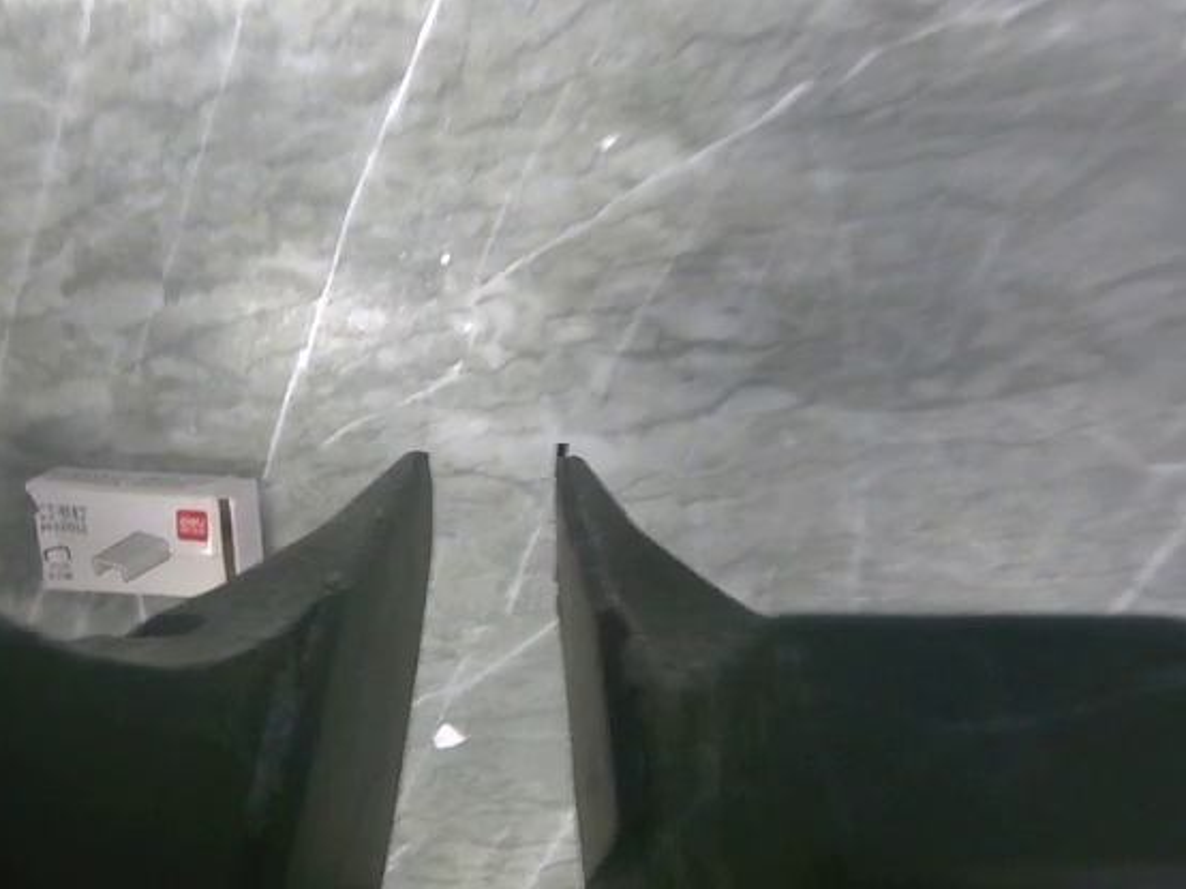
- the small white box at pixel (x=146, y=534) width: 3.2 centimeters
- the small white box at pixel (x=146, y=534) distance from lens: 22.1 centimeters
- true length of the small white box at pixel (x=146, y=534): 5.8 centimeters
